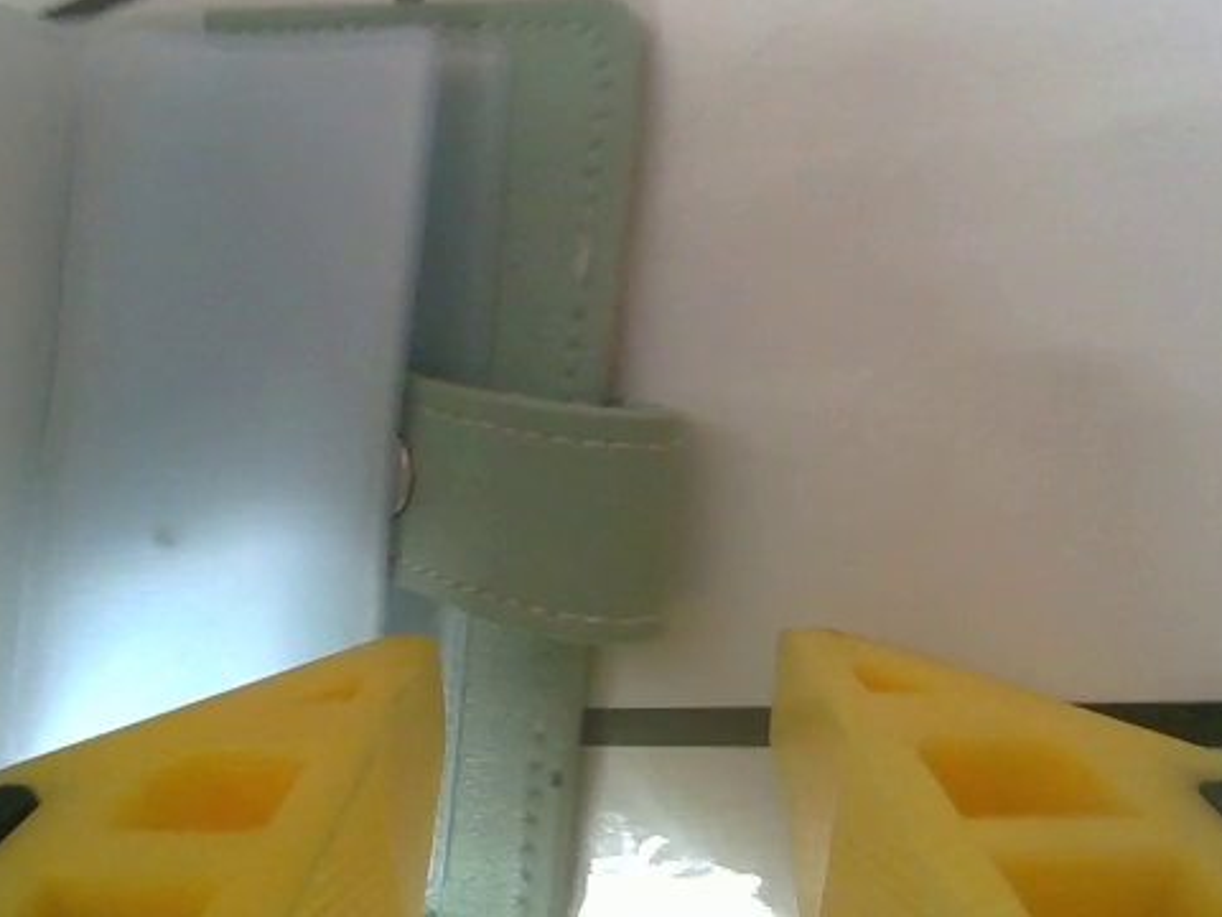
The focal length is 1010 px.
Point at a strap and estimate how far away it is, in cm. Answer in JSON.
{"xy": [533, 523], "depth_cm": 9.9}
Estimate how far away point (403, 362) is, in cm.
10.6
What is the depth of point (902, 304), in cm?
9.6
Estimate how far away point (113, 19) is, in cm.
14.0
